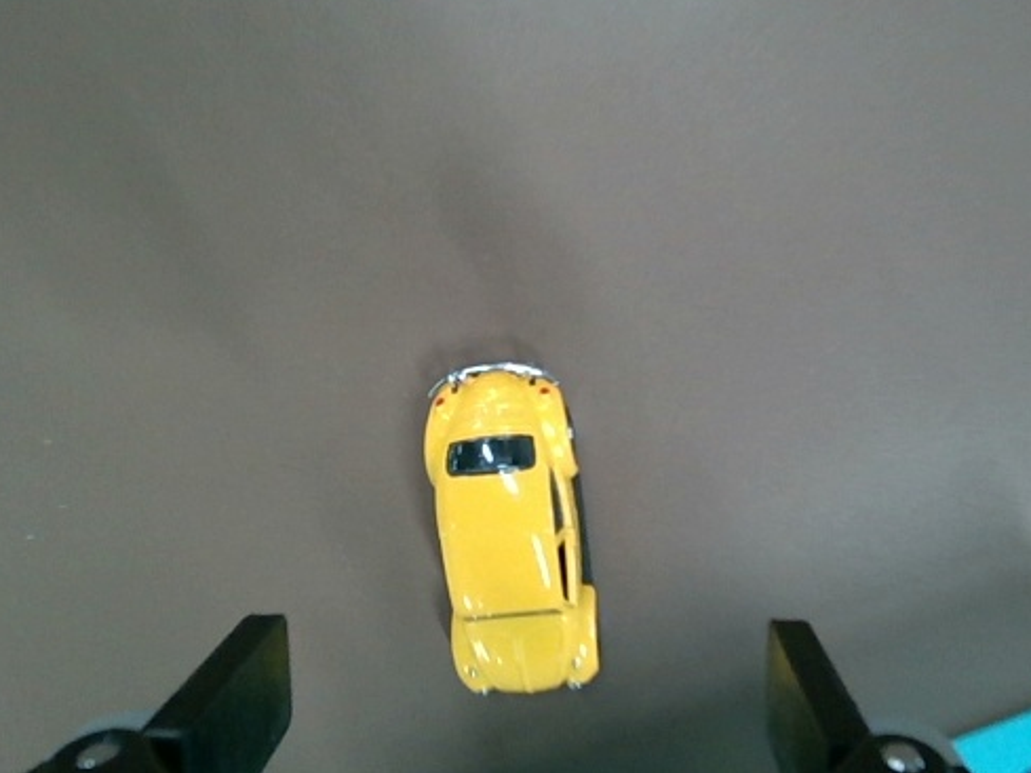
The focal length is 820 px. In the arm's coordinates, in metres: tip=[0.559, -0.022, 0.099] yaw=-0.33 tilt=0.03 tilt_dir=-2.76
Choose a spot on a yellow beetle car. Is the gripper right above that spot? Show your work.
Yellow beetle car: pixel (502, 466)
Spot straight below the gripper: (556, 509)
Gap right in the image ~ -0.015 m
Gap up in the image ~ 0.013 m
Image right, in the arm's axes = (cos(yaw), sin(yaw)) = (cos(-0.33), sin(-0.33)) = (0.946, -0.324)
Image up, in the arm's axes = (-sin(yaw), cos(yaw)) = (0.324, 0.946)
Move = gap right * image right + gap up * image up = -0.015 * (0.946, -0.324) + 0.013 * (0.324, 0.946) = (-0.010, 0.017) m
New position = tip + move = (0.559, -0.022) + (-0.010, 0.017) = (0.549, -0.005) m
Distance to move = sqrt((-0.010)**2 + 0.017**2) = 0.01972 m
Lined up (within 0.02 m)? 0.01972 < 0.02, so yes
